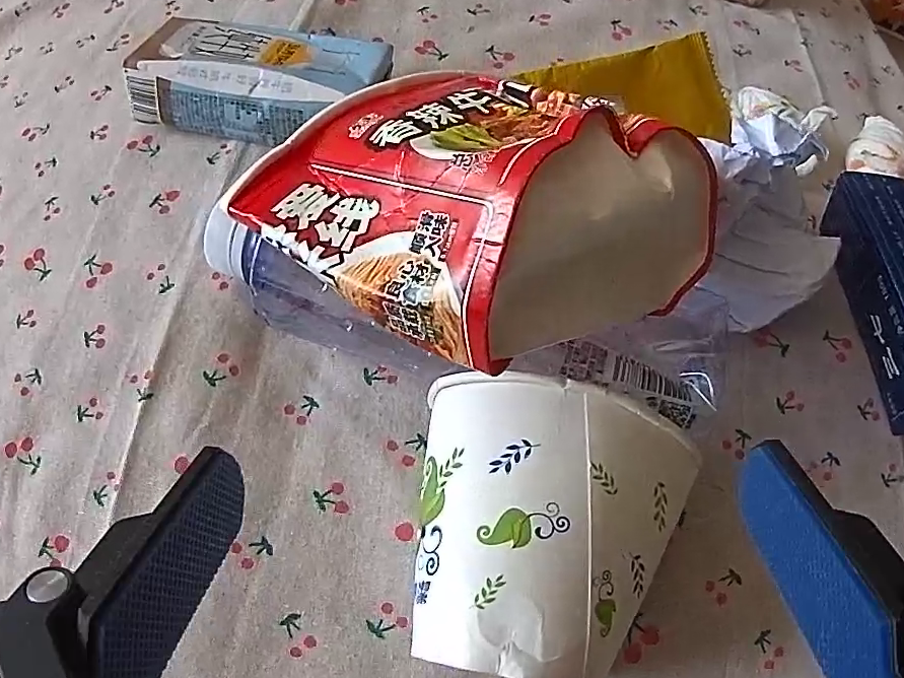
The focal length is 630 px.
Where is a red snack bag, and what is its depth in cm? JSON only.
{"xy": [490, 220], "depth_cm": 12.8}
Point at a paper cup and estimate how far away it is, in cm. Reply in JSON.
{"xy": [552, 486], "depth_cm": 15.3}
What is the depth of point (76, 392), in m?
0.20
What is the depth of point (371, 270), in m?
0.14
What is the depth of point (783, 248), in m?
0.22
